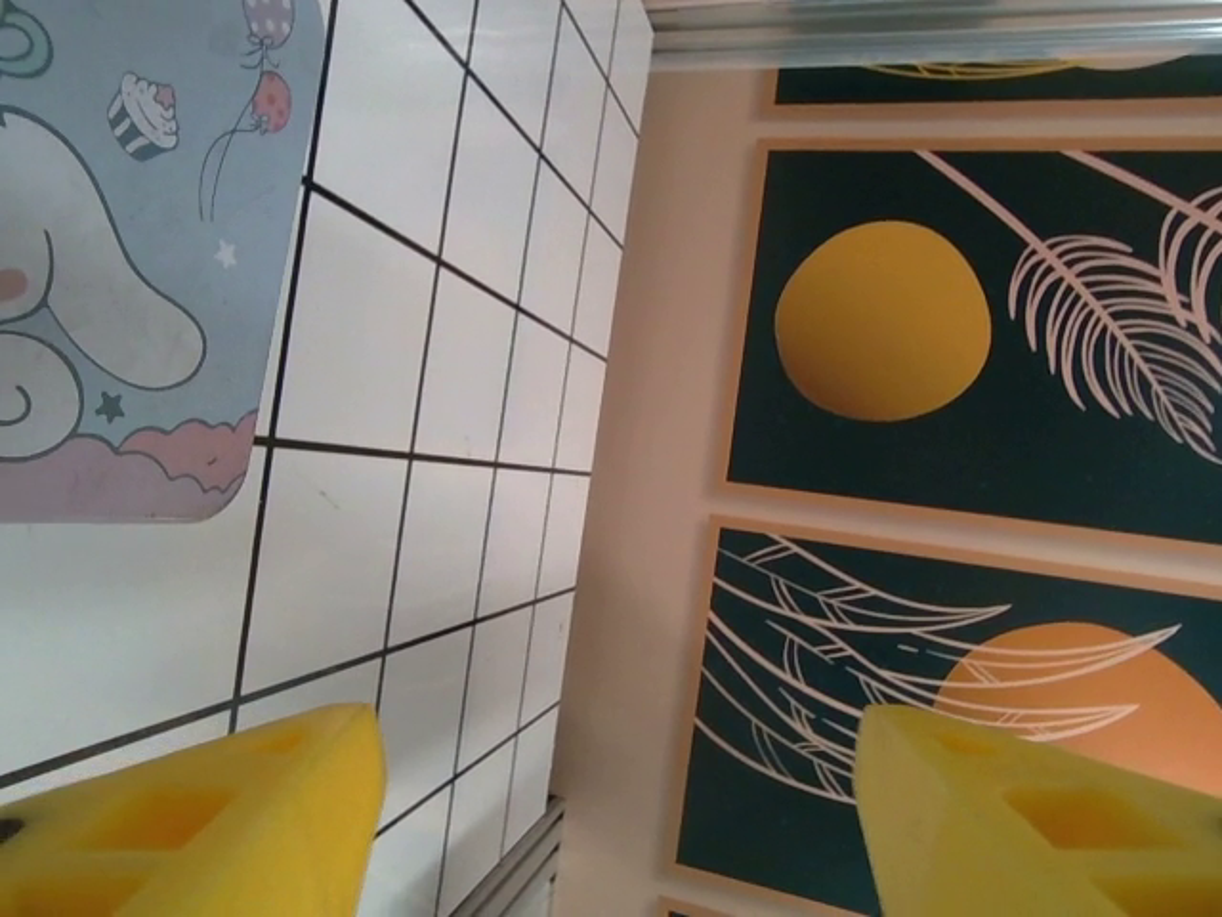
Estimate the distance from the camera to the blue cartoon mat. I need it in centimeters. 14.3 centimeters
